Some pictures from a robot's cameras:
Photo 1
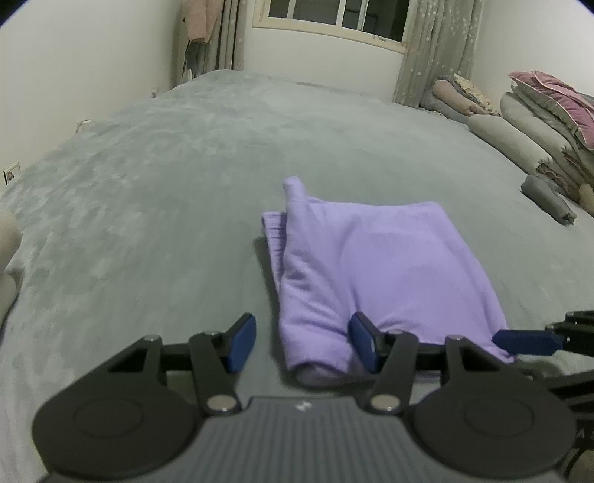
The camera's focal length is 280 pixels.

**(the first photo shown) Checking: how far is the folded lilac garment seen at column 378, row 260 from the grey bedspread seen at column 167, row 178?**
23.3 centimeters.

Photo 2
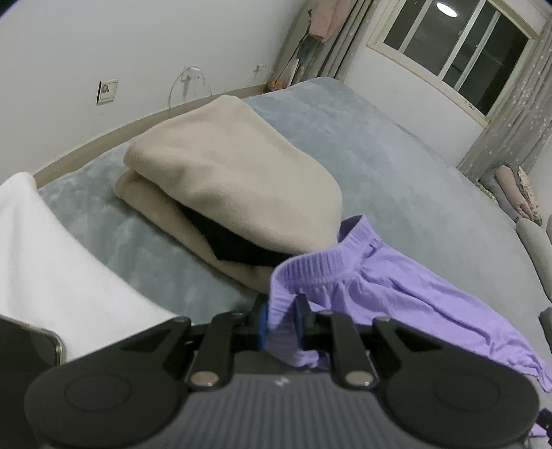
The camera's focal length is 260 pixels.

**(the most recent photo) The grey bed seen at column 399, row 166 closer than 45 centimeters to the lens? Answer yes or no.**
No.

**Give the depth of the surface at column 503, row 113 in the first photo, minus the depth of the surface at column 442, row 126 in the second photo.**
-96.2 centimeters.

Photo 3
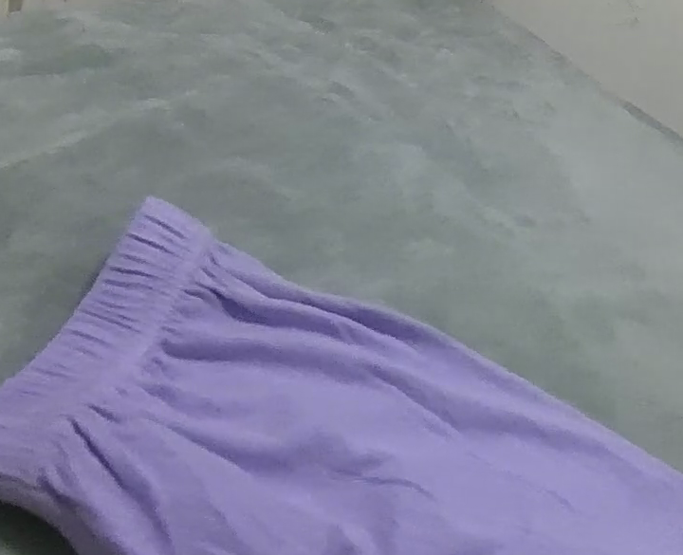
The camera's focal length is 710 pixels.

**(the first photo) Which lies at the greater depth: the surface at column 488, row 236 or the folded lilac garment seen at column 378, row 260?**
The surface at column 488, row 236.

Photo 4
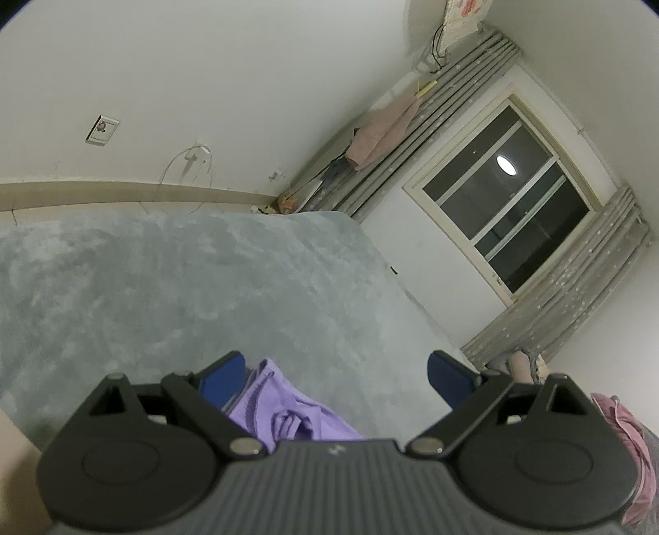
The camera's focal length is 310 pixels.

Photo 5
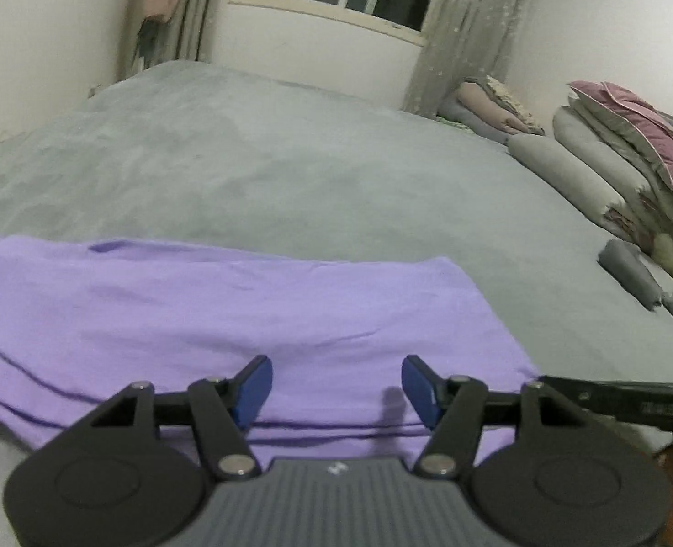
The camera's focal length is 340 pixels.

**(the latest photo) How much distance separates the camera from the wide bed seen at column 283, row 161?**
40.0 centimeters.

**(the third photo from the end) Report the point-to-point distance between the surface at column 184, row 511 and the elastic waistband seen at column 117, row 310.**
6.9 centimeters.

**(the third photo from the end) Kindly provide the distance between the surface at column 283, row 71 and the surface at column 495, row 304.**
22.5 centimeters.

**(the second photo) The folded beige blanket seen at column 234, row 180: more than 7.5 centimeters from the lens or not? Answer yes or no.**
Yes.

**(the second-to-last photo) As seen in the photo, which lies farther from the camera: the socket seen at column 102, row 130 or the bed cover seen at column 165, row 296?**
The socket.

